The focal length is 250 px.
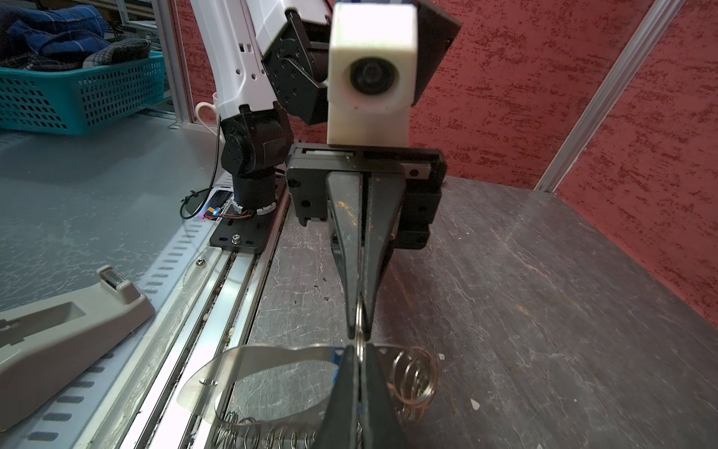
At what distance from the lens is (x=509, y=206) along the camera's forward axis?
0.60 metres

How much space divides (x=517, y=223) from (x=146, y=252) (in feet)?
2.16

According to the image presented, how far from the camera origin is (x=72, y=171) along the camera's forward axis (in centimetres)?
40.2

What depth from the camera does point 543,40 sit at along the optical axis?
56.8 centimetres

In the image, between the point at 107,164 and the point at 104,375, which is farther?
the point at 107,164

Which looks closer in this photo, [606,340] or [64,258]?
[64,258]

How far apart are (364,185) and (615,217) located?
744 millimetres

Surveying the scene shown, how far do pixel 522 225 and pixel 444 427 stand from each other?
452 mm

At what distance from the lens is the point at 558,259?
0.47m

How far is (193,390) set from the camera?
0.22 meters

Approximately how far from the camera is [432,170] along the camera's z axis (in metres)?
0.16

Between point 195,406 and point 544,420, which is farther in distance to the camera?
point 544,420

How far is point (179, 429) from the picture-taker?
0.650 ft

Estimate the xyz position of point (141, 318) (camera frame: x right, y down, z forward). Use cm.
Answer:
(-20.8, 9.0, 24.6)

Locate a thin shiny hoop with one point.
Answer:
(233, 359)

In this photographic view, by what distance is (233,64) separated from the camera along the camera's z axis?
0.29 meters

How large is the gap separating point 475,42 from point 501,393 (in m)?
0.63

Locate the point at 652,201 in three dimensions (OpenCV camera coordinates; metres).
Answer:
(0.622, -0.036, 0.523)
